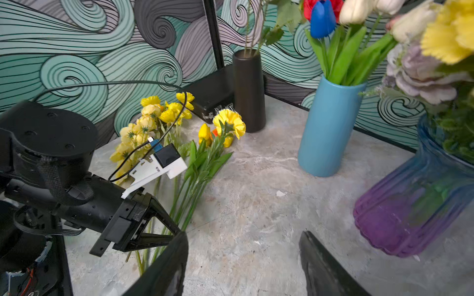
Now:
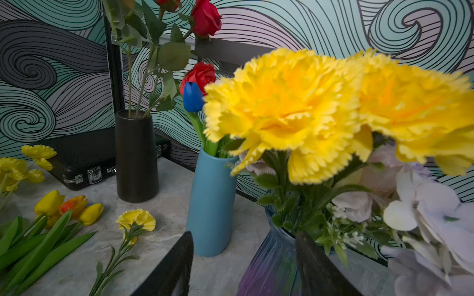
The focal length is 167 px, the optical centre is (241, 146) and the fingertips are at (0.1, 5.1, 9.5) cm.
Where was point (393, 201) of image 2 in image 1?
out of view
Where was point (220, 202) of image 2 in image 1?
[340, 130]
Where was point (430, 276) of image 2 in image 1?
out of view
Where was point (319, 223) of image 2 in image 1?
out of view
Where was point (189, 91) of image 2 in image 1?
[321, 12]
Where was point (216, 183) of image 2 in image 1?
[338, 112]
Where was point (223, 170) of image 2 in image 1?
[348, 99]
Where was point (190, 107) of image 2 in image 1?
[319, 32]
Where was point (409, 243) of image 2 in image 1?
out of view
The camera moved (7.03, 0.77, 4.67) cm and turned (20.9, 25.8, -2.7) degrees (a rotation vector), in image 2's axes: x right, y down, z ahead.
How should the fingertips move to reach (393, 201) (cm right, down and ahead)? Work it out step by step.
In image 1: out of view, so can't triangulate
Depth ≈ 12.0 cm
Right of the camera ≈ 11.0 cm
Down from the camera ≈ 3.7 cm
From the fingertips = (right, down, depth) - fingertips = (11.0, 3.7, 12.0) - (0.1, 5.1, 9.5) = (10.9, -1.4, 2.5) cm
Between the fingers? no
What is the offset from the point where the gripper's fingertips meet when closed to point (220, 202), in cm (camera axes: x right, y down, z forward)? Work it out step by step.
In image 1: (340, 130)
Lens distortion: small
Without the rotation = (340, 130) rotated by (-20.9, -25.8, 2.7) degrees = (255, 194)
Parallax in x = 255 - 220 = 35 px
Pixels from centre = 255 - 241 = 14 px
Depth = (focal length · move right - pixels from centre · move ahead) / parallax = (167 · 7.03 - 14 · 4.67) / 35 = (1174.01 - 65.38) / 35 = 1108.63 / 35 = 31.7 cm
Right of the camera ≈ -3.9 cm
Down from the camera ≈ 9.9 cm
From the fingertips = (right, down, depth) - fingertips = (-3.9, 9.9, 31.7) - (0.1, 5.1, 9.5) = (-4.0, 4.8, 22.2) cm
Between the fingers? no
